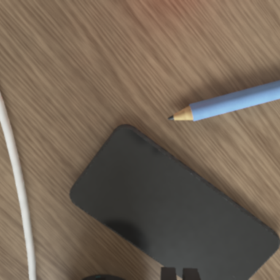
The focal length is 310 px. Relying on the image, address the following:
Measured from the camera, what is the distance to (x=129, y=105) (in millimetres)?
226

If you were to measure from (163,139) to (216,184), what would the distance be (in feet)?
0.174

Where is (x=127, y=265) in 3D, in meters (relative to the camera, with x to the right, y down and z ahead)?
(-0.010, 0.103, 0.256)

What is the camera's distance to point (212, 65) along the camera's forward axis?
0.715ft

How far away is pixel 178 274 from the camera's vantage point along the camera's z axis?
0.811 ft

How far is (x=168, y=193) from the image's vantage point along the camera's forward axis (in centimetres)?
23.2

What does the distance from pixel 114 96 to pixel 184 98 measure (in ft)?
0.163

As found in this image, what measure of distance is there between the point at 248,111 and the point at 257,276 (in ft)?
0.449

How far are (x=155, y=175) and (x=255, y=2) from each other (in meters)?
0.136

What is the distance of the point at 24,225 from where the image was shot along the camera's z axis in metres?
0.244

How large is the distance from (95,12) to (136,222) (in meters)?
0.154

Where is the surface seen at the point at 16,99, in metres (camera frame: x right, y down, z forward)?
(-0.090, -0.030, 0.228)

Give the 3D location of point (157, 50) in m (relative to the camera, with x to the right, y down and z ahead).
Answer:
(0.012, -0.062, 0.217)

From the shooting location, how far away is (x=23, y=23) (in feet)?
0.707

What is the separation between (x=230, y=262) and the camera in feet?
0.798

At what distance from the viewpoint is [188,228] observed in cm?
23.8

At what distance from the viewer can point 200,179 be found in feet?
0.752
